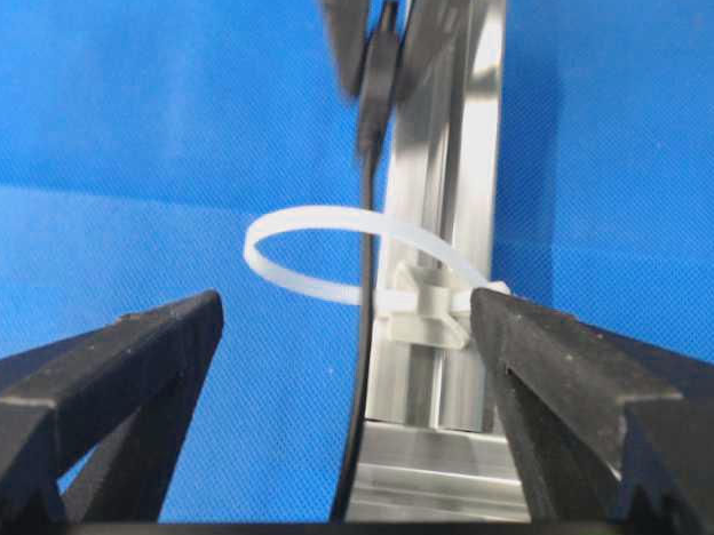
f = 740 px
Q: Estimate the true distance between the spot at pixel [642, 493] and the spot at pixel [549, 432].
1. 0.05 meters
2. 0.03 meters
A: 1
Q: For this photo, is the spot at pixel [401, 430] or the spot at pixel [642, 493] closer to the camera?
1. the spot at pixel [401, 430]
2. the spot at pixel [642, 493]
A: 2
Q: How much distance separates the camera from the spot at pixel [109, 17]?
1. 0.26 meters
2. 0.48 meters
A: 1
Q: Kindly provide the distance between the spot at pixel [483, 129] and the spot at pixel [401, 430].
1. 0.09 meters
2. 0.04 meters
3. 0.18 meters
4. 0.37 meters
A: 1
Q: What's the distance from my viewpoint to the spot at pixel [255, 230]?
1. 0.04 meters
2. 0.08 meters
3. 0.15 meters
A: 3
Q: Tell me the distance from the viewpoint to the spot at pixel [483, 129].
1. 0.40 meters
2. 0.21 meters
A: 2
